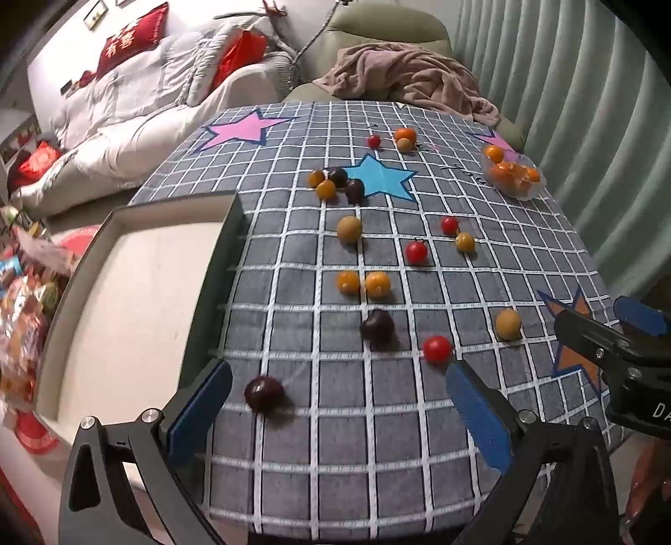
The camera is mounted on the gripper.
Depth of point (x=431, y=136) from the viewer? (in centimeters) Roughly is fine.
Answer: Approximately 41 cm.
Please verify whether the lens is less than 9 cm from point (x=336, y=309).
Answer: No
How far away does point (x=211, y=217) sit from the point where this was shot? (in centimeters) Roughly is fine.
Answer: Approximately 27 cm.
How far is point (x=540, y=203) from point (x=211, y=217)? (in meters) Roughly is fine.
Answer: approx 0.49 m
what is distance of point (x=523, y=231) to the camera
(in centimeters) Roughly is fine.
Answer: Around 27 cm.
